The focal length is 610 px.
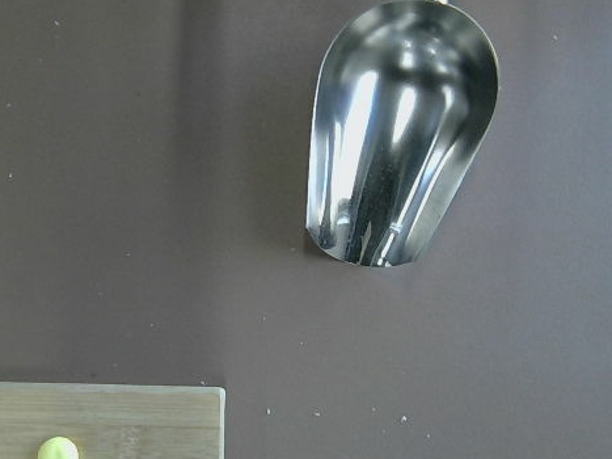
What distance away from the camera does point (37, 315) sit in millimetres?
353

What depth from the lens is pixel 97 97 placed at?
1.188 ft

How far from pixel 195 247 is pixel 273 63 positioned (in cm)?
11.9

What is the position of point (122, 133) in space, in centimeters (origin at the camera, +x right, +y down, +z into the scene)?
(-11.0, -5.8, 36.1)

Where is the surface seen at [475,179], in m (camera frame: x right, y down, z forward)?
(0.100, -0.030, 0.368)

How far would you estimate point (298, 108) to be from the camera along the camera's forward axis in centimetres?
36.7

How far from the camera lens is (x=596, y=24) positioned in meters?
0.38

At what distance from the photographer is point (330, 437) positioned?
0.36 m

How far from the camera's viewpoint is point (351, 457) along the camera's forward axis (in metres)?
0.36

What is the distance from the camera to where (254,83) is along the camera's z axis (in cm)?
36.6

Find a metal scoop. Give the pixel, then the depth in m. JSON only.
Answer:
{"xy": [401, 142], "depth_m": 0.341}

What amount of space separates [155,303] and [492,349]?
202 mm

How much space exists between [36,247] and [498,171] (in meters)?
0.28

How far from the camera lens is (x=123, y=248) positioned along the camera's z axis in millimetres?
358

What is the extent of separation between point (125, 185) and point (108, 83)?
0.204 feet

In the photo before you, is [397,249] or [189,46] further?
[189,46]
